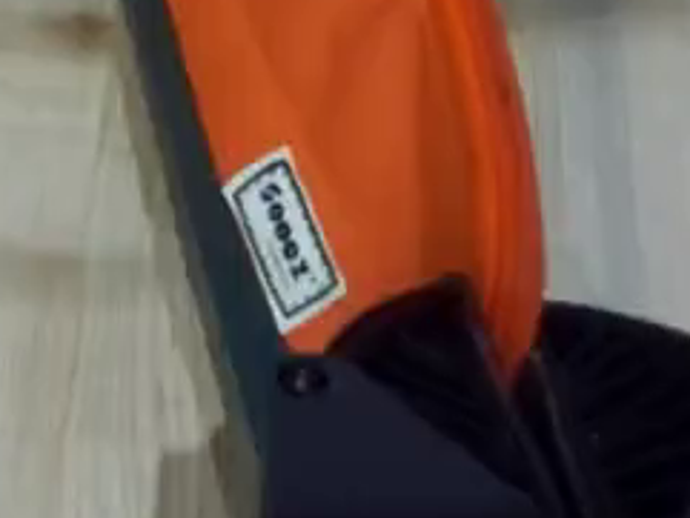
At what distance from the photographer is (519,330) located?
18.4 cm

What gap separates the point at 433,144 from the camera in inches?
7.69

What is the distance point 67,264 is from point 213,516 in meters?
0.076

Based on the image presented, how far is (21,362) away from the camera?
258mm

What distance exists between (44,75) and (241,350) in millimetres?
109

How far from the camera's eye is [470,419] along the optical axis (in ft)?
0.535

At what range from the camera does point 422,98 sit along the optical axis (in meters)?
0.196

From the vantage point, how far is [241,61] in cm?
21.8

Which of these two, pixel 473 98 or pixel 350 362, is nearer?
pixel 350 362

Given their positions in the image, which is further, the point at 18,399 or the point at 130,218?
the point at 130,218

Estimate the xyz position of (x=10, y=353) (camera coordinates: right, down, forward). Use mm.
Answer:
(-85, 24, 258)

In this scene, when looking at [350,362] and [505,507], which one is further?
[350,362]

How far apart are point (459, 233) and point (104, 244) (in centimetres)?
11.8

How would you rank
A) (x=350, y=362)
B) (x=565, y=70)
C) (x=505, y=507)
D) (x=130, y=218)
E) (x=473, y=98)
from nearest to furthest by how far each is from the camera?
(x=505, y=507)
(x=350, y=362)
(x=473, y=98)
(x=130, y=218)
(x=565, y=70)

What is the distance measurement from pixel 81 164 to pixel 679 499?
0.608 ft

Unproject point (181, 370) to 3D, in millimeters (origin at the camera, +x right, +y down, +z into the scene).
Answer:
(-43, 29, 268)

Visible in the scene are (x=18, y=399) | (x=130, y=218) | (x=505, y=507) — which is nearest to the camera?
(x=505, y=507)

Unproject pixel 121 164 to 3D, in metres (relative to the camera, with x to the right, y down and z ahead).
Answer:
(-0.062, -0.026, 0.284)

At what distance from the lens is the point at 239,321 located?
9.05 inches

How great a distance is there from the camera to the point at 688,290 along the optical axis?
0.315 m

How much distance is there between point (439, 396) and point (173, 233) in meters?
0.133

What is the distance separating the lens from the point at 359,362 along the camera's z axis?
6.70 inches

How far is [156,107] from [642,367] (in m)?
0.159
